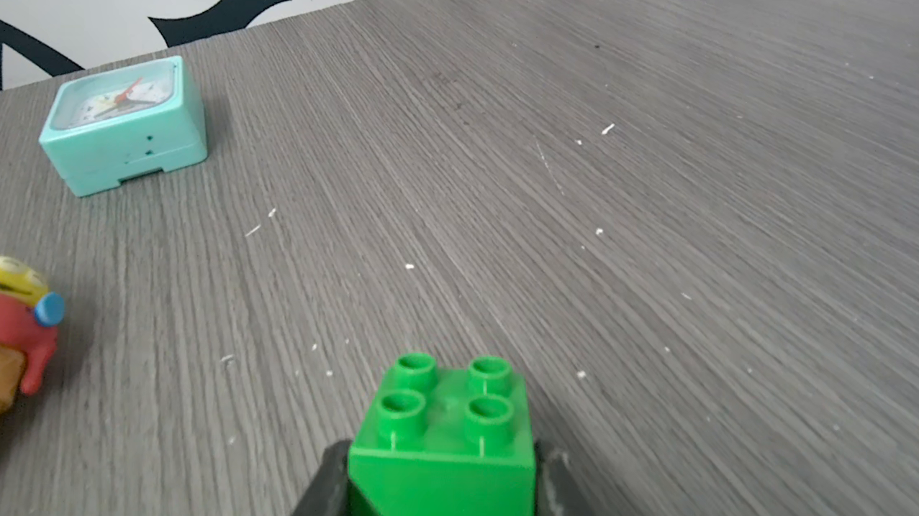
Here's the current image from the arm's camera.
Find the distance between the studs-up green brick and the camera. 8.0 centimeters
Where does the studs-up green brick sit laterally compared with the fingertips? 0.2 centimeters left
